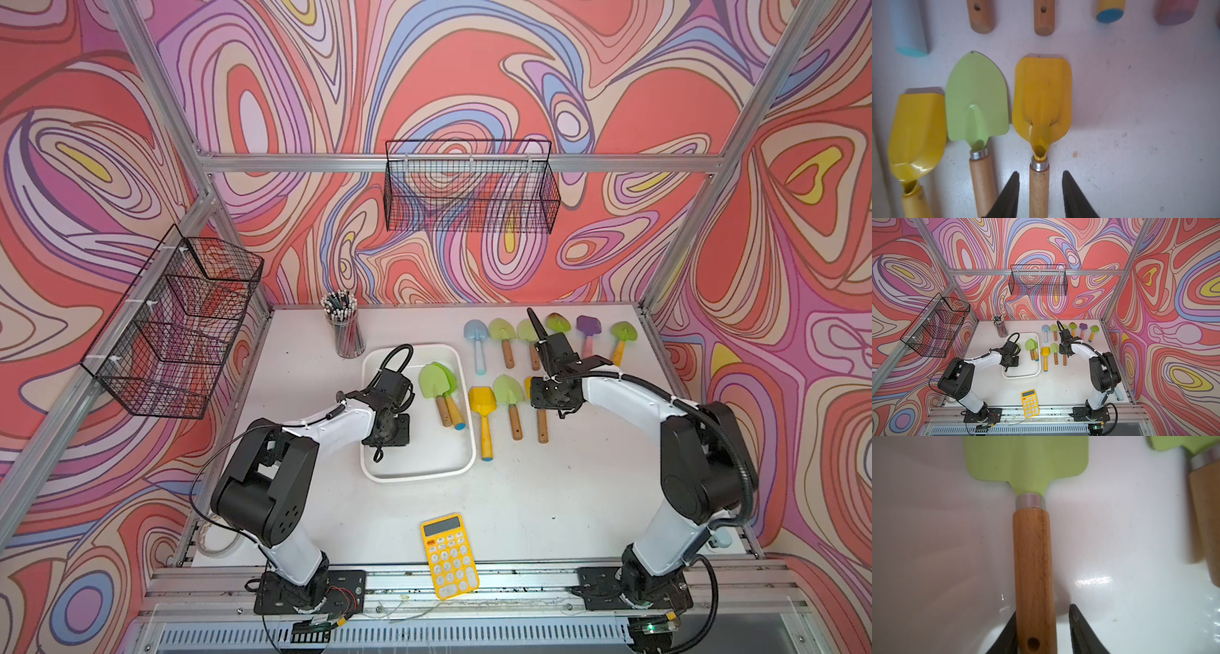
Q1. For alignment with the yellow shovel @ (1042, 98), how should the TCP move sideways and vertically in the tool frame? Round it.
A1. It needs 0 cm to the right and 4 cm up.

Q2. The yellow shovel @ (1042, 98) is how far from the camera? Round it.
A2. It's 13 cm away.

